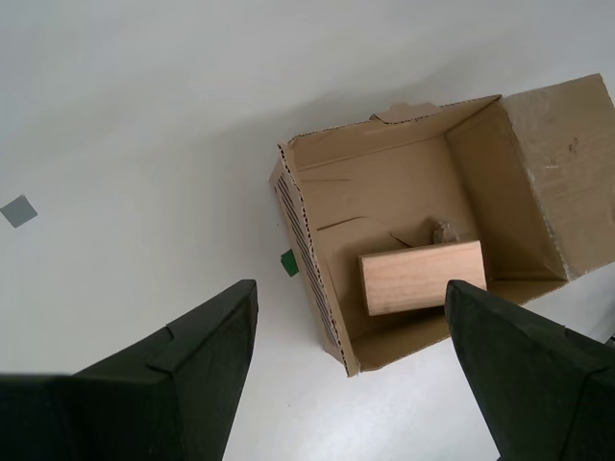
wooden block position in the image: x=422, y=277
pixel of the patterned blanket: not in frame
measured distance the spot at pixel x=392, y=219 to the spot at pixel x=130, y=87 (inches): 12
